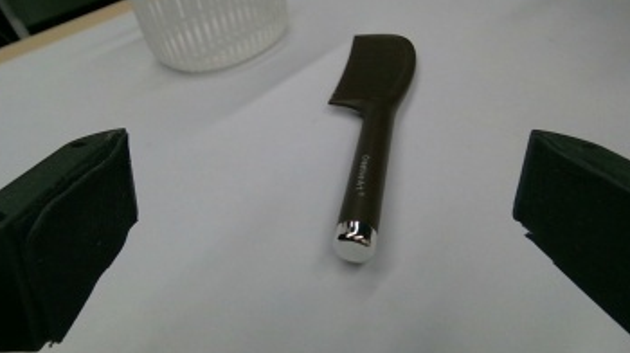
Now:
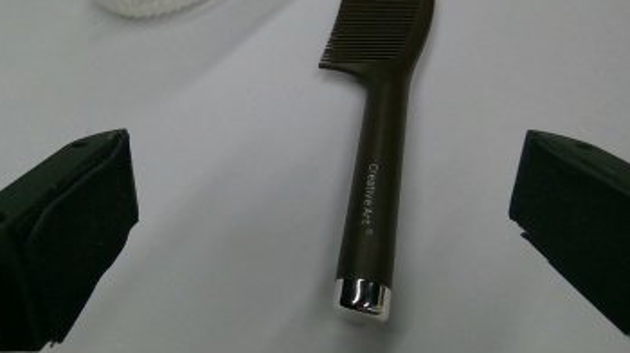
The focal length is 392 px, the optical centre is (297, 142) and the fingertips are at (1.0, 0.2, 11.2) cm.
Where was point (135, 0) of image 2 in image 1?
[194, 58]
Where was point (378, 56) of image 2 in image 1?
[372, 96]
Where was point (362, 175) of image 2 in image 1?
[357, 163]
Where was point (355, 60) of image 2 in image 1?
[355, 98]
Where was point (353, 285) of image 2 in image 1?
[349, 225]
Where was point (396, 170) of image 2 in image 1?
[383, 162]
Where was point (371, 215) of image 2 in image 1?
[363, 185]
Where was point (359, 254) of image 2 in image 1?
[354, 207]
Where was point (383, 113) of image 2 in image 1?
[374, 126]
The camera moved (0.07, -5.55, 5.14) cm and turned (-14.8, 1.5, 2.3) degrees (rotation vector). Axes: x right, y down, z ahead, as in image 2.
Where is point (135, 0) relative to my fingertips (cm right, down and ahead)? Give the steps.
In image 1: (194, 58)
Lens distortion: small
With the camera's turn undone = (194, 58) rotated by (14.8, -1.5, -2.3) degrees = (167, -53)
Parallax in y = -53 - 0 = -53 px
Pixels from centre = -53 - 142 = -195 px
Depth = (focal length * move down - pixels from centre * move ahead) / parallax = (392 * (-5.55) - (-195) * 5.14) / (-53) = (-2175.6 - (-1002.3)) / (-53) = -1173.3 / (-53) = 22.1 cm
Right of the camera = (x - centre x) * depth / focal length = (135 - 297) * 22.1 / 392 = -9.1 cm
Down from the camera = (y - centre y) * depth / focal length = (0 - 142) * 22.1 / 392 = -8.0 cm
Offset = (right, down, depth) - fingertips = (-9.1, -8.0, 22.1) - (1.0, 0.2, 11.2) = (-10.1, -8.2, 10.9) cm
Between the fingers? no
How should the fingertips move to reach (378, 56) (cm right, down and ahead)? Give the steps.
In image 1: (372, 96)
Lens distortion: small
With the camera's turn undone = (372, 96) rotated by (14.8, -1.5, -2.3) degrees = (362, -15)
Parallax in y = -15 - 56 = -71 px
Pixels from centre = -15 - 142 = -157 px
Depth = (focal length * move down - pixels from centre * move ahead) / parallax = (392 * (-5.55) - (-157) * 5.14) / (-71) = (-2175.6 - (-806.98)) / (-71) = -1368.62 / (-71) = 19.3 cm
Right of the camera = (x - centre x) * depth / focal length = (378 - 297) * 19.3 / 392 = 4.0 cm
Down from the camera = (y - centre y) * depth / focal length = (56 - 142) * 19.3 / 392 = -4.2 cm
Offset = (right, down, depth) - fingertips = (4.0, -4.2, 19.3) - (1.0, 0.2, 11.2) = (3.0, -4.4, 8.1) cm
Between the fingers? no
